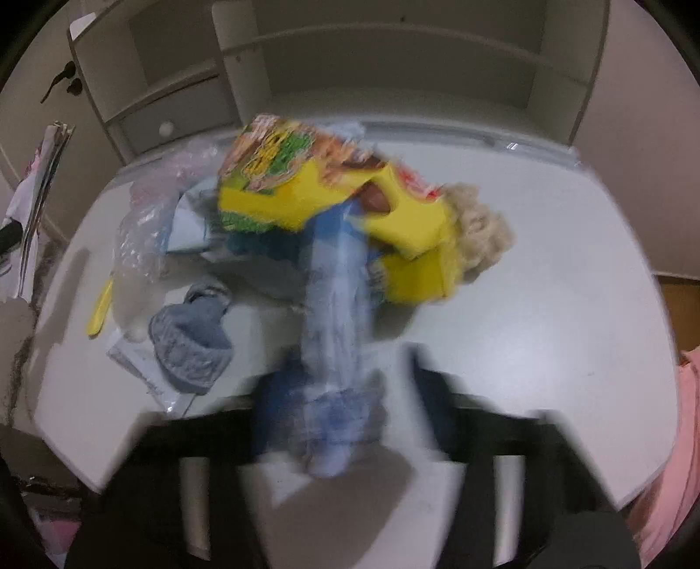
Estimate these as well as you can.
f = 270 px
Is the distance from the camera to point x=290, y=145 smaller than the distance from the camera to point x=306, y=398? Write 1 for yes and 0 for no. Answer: 0
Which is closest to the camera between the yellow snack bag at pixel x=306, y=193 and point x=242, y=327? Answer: the yellow snack bag at pixel x=306, y=193
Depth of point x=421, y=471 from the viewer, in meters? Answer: 0.114 meters
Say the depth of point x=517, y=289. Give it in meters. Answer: 0.163 meters
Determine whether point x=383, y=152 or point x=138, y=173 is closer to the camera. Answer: point x=383, y=152
